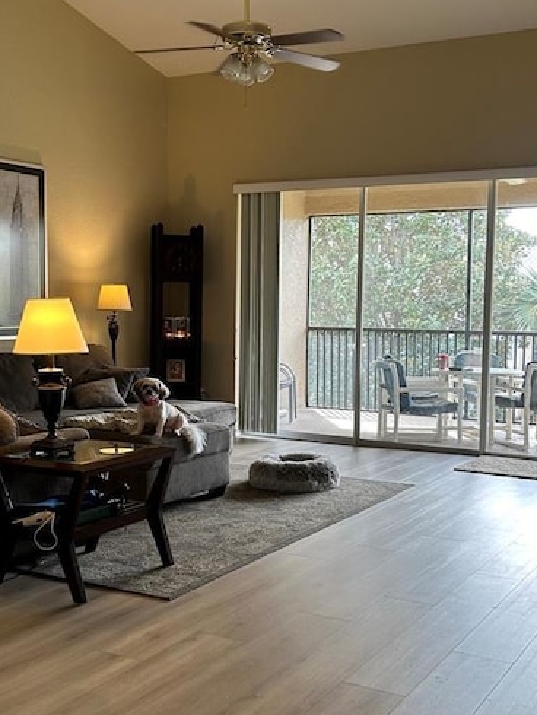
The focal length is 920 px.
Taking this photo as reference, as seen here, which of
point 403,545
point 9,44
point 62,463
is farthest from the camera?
point 9,44

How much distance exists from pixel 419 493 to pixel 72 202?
3.80m

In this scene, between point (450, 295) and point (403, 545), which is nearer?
point (403, 545)

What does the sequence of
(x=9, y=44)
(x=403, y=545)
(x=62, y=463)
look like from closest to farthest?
(x=62, y=463), (x=403, y=545), (x=9, y=44)

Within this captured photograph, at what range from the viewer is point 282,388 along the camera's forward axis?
28.4ft

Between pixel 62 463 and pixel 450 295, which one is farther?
pixel 450 295

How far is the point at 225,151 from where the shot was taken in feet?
28.3

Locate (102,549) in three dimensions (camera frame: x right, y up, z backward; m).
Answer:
(-0.83, -0.97, -4.59)

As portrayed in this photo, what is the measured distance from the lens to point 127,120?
27.4 feet

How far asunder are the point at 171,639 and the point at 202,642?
4.6 inches

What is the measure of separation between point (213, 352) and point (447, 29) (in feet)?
11.5

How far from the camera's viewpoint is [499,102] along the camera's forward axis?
738 centimetres

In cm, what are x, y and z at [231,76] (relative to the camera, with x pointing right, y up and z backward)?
(-20, 150, -496)

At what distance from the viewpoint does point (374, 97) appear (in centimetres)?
791

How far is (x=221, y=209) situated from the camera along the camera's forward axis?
8687 millimetres

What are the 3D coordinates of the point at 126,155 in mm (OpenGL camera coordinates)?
(-1287, 1823, -8343)

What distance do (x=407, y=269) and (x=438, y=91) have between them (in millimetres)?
1484

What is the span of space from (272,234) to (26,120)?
2.38 meters

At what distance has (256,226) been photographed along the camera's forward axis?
8.51 m

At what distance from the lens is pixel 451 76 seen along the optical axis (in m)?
7.56

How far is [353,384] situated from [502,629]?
4.88m

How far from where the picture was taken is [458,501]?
5.91 meters

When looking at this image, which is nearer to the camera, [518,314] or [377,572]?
[377,572]
